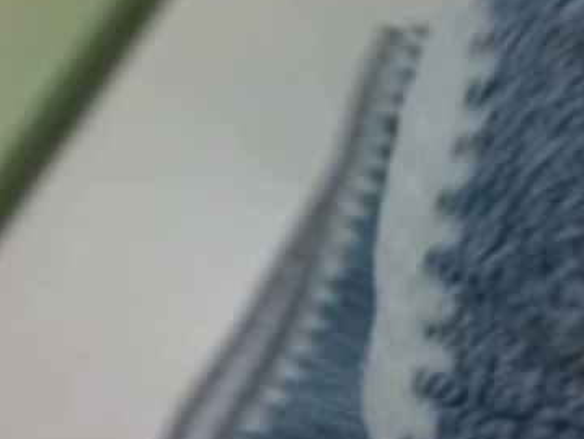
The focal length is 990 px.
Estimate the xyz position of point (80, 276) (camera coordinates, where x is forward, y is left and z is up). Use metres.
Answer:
(0.276, 0.058, -0.016)

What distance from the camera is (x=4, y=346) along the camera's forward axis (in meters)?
0.276

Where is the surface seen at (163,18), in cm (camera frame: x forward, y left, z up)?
(30.1, 3.8, 6.1)

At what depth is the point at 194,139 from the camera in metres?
0.281

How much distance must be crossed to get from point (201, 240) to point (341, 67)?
6.1 cm

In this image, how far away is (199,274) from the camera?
0.869 ft

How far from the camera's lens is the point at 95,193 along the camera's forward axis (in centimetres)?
28.5

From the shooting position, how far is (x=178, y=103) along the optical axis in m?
0.288

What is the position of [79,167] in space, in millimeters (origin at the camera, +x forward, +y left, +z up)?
(290, 61, 15)

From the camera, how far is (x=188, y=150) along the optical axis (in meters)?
0.281

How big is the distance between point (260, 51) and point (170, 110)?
0.031 m

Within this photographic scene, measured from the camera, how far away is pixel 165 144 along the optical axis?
28.4 cm

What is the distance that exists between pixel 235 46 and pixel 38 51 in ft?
0.213

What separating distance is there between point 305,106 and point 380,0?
1.48 inches

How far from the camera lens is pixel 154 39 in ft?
0.981

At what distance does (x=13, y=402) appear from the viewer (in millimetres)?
269

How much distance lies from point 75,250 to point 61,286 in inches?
0.42

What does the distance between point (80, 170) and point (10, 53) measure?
2.02 inches
